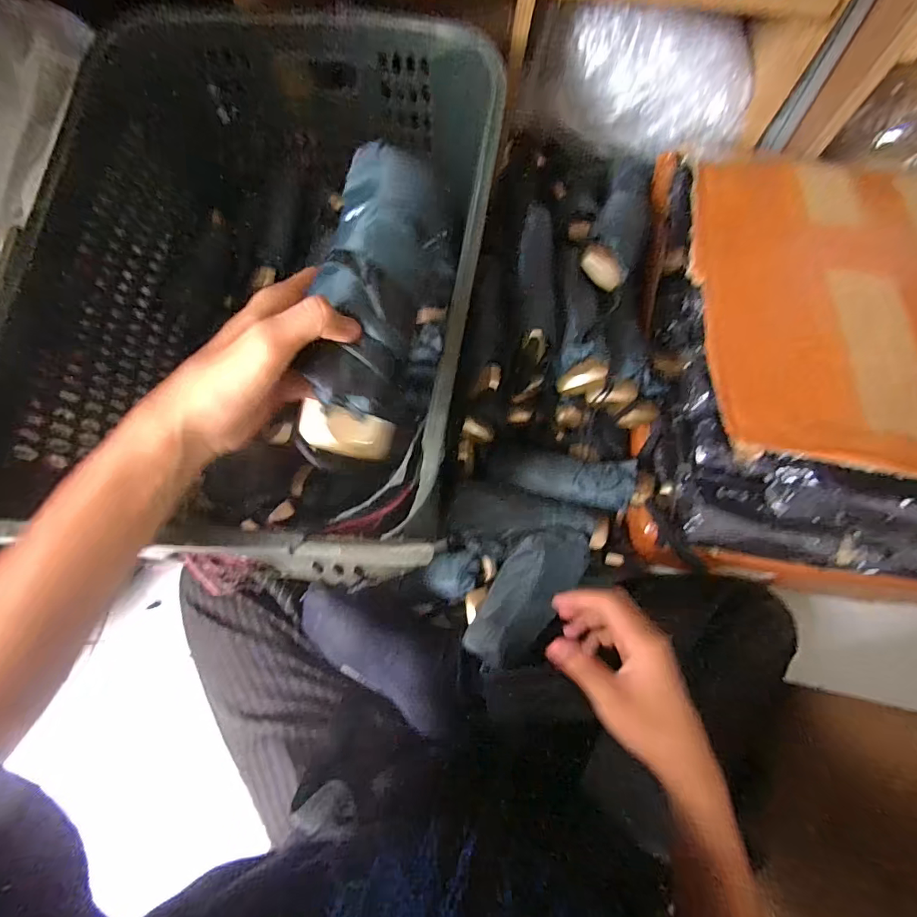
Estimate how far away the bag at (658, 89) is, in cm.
64.2
